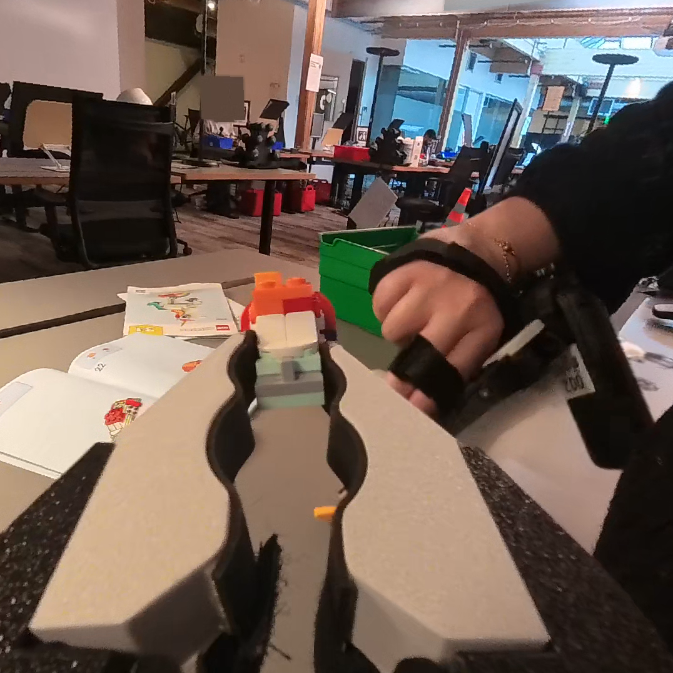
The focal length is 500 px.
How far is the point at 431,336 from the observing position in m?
0.304

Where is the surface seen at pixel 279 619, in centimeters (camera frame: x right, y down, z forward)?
(-2.9, 14.3, 23.3)

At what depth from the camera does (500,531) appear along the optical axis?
0.078 metres

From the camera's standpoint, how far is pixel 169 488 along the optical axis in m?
0.080

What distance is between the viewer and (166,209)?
2383 mm

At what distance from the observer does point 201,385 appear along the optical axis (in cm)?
10.8

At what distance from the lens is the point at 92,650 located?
5.5 centimetres

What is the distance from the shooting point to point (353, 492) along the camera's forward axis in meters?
0.085

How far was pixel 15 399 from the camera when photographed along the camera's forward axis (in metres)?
0.346

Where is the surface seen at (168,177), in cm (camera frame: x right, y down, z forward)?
(-77.5, -69.0, 231.5)

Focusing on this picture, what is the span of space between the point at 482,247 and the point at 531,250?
0.042 m

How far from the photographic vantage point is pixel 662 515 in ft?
0.668

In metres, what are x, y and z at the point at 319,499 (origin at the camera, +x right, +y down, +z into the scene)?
(-0.012, 0.112, 0.325)
